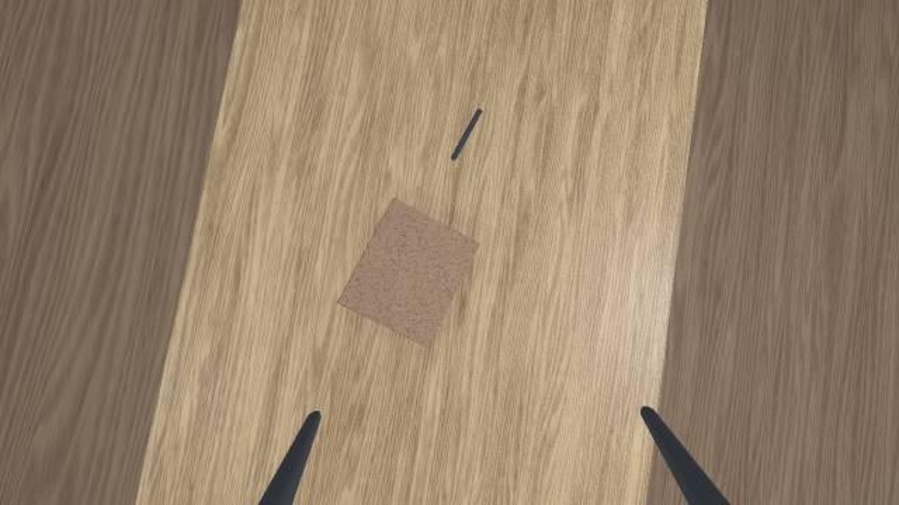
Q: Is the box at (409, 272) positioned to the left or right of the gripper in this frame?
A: Left, as far as I can tell.
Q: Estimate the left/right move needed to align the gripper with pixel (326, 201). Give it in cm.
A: That's 13.2 cm to the left.
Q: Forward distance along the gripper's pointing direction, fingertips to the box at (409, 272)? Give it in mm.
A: About 280 mm, forward only.
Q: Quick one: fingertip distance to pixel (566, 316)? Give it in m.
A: It measures 0.366 m.
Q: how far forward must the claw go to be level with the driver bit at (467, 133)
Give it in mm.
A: 376 mm or so.
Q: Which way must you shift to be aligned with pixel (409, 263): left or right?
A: I'm going with left.
